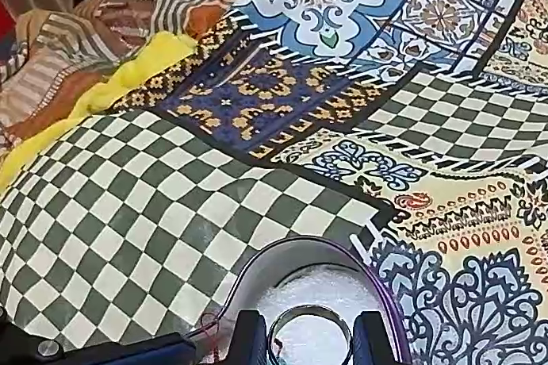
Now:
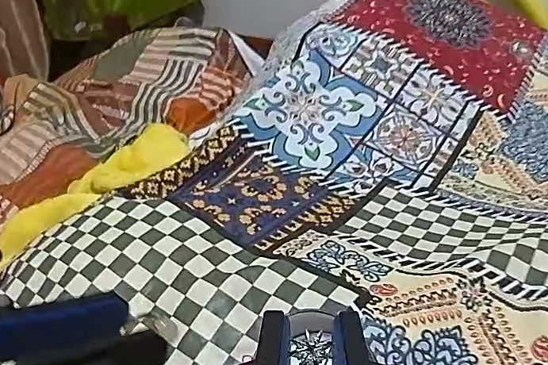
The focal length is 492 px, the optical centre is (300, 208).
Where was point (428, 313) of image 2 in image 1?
[473, 232]
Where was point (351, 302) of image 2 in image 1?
[367, 221]
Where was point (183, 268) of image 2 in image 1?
[156, 190]
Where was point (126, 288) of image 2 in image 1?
[93, 222]
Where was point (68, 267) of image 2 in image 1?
[34, 203]
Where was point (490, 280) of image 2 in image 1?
out of view
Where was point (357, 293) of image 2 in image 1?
[376, 207]
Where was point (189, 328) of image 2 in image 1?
[162, 266]
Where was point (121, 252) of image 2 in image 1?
[88, 179]
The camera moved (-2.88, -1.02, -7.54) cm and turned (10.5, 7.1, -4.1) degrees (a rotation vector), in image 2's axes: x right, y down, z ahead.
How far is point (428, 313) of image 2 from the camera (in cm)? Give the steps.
Same point in image 1: (473, 232)
Lens distortion: too large to triangulate
Depth ≈ 27.4 cm
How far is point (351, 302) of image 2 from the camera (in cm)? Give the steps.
Same point in image 1: (367, 221)
Lens distortion: small
Corrected for the turn = (367, 221) rotated by (-10.5, -7.1, 4.1) degrees = (302, 315)
Disparity in x = 302 - 351 = -49 px
Pixels from centre = 302 - 300 = 2 px
Depth = (focal length × move right - pixels from centre × move ahead) / disparity = (492 × (-2.88) - 2 × (-7.54)) / (-49) = (-1416.96 - (-15.08)) / (-49) = -1401.88 / (-49) = 28.6 cm
